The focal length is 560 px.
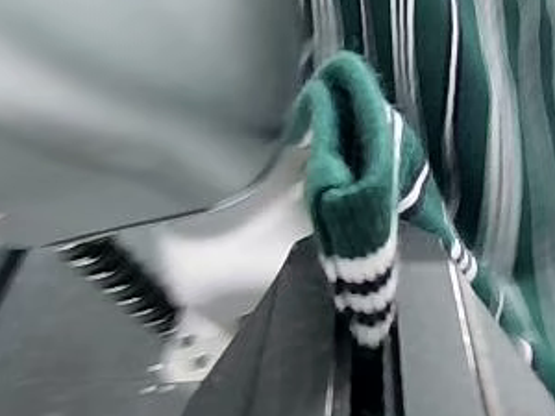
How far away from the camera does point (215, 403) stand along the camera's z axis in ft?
0.219

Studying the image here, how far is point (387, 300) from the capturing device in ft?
0.207

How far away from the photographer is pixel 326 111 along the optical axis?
0.067 metres

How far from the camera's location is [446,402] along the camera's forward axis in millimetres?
59

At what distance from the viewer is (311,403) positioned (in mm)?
62

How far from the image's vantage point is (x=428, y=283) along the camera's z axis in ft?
0.232

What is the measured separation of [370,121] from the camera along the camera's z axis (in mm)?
63

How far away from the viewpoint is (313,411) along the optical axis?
61mm

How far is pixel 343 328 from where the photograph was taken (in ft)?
0.226
